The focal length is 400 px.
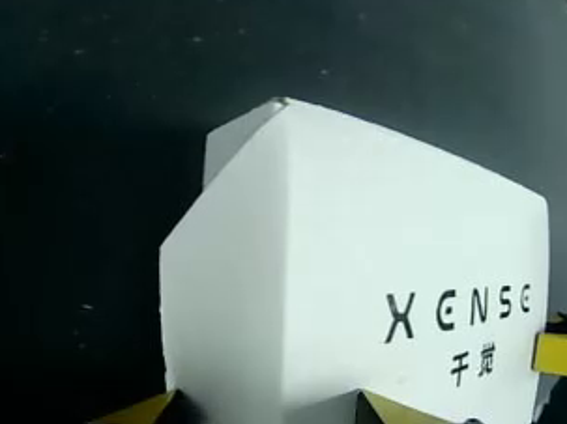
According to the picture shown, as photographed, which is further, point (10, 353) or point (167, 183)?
point (167, 183)

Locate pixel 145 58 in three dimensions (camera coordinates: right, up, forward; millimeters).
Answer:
(-44, 51, 117)

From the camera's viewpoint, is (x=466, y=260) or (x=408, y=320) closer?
(x=408, y=320)

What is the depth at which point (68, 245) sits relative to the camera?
0.102m

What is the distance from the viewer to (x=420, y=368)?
12.5cm

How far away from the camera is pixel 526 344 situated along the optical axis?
0.608 ft

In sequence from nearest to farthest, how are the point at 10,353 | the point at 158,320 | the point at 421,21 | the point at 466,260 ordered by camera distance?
the point at 10,353 < the point at 158,320 < the point at 466,260 < the point at 421,21

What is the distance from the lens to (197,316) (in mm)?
108

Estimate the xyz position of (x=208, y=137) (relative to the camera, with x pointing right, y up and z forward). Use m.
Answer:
(-0.024, 0.025, 0.125)

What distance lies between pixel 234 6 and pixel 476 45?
196 mm

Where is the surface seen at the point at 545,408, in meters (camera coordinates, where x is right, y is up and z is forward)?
(0.802, -0.560, 0.885)

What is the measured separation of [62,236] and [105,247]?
0.045ft

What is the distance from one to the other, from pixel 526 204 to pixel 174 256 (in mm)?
180

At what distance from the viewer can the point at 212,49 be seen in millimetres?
131

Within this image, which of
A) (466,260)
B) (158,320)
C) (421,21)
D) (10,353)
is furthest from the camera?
(421,21)

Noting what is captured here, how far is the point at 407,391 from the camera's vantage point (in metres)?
0.121

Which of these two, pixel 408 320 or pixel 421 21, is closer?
pixel 408 320

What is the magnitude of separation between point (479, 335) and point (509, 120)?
0.194 m

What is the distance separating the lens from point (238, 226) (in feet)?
0.334

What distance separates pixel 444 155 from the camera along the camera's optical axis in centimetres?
13.7

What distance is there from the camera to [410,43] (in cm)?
19.7

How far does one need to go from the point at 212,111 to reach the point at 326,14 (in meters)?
0.079

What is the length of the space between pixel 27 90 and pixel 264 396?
11.2 centimetres
